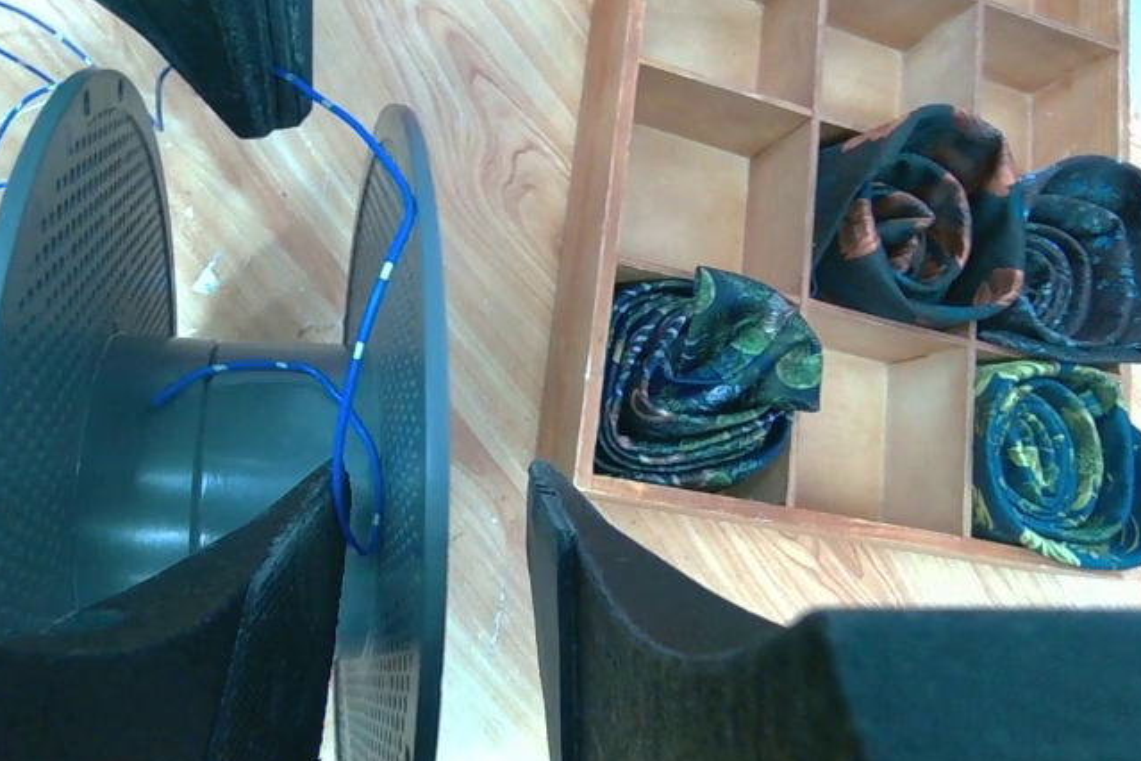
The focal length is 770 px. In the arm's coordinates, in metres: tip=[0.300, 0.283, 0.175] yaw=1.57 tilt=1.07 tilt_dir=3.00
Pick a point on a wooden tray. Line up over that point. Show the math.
Wooden tray: pixel (597, 224)
Going straight down, the gripper lands at: (352, 502)
Offset right in the image ≈ 0.087 m
Offset up in the image ≈ 0.108 m
Image right, in the arm's axes = (cos(yaw), sin(yaw)) = (cos(1.57), sin(1.57)) = (0.001, 1.000)
Image up, in the arm's axes = (-sin(yaw), cos(yaw)) = (-1.000, 0.001)
Move = offset right × image right + offset up × image up = 0.087 × (0.001, 1.000) + 0.108 × (-1.000, 0.001) = (-0.108, 0.087) m
Goal = tip + move = (0.300, 0.283) + (-0.108, 0.087) = (0.192, 0.370) m
Distance to move = √((-0.108)² + 0.087²) = 0.139 m
Already lined up (within 0.02 m)? 0.139 ≥ 0.02, so no
